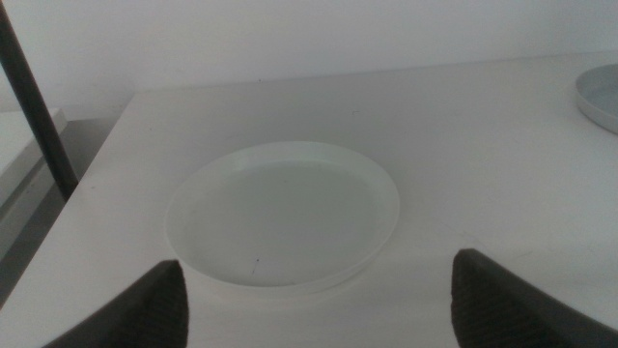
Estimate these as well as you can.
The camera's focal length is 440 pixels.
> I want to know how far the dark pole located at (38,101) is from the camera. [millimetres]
roughly 386 millimetres
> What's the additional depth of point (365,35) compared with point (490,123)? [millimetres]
roughly 117 millimetres
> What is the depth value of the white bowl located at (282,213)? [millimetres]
roughly 368 millimetres
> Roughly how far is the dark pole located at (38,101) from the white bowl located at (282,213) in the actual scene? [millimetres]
roughly 238 millimetres
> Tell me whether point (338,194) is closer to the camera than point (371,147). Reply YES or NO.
YES
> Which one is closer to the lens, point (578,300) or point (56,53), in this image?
point (578,300)
